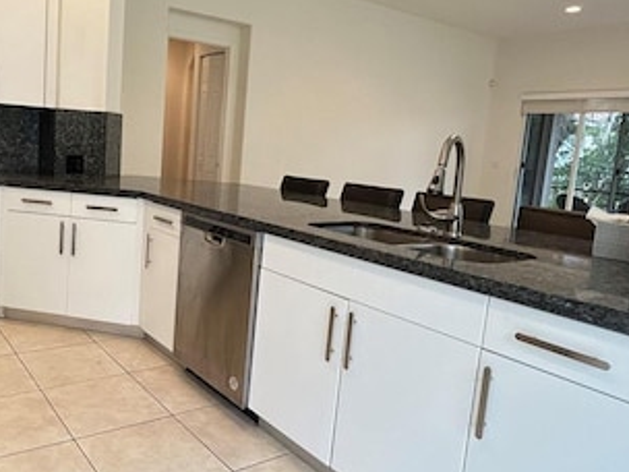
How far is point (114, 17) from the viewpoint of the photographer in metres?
3.14

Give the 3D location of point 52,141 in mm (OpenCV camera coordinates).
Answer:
(-1668, -601, 3156)

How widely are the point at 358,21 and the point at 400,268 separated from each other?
5.44m

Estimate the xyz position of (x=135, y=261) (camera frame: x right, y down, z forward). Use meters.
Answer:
(-0.99, 0.14, 2.84)

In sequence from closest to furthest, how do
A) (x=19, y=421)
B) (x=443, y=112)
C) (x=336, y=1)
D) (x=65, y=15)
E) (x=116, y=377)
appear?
1. (x=19, y=421)
2. (x=116, y=377)
3. (x=65, y=15)
4. (x=336, y=1)
5. (x=443, y=112)

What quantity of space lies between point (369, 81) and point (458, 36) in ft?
5.81

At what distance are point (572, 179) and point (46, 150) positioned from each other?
6.84m

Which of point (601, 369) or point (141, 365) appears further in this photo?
point (141, 365)

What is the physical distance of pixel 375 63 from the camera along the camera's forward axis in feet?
22.2

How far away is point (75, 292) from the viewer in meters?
2.86

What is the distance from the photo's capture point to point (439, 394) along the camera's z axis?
5.30 ft

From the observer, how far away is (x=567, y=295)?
139 centimetres

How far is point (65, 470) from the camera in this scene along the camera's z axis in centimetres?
174

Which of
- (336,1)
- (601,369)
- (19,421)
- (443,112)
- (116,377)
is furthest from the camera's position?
(443,112)

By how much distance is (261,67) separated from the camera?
5567mm

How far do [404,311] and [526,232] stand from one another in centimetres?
119

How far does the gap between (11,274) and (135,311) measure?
763 millimetres

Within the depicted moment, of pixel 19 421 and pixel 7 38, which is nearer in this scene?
pixel 19 421

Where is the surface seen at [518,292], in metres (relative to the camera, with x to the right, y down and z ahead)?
(0.45, 0.13, 1.43)

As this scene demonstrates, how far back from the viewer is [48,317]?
2.91 meters

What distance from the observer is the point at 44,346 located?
264 cm

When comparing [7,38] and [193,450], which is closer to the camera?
[193,450]

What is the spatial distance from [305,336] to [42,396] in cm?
118
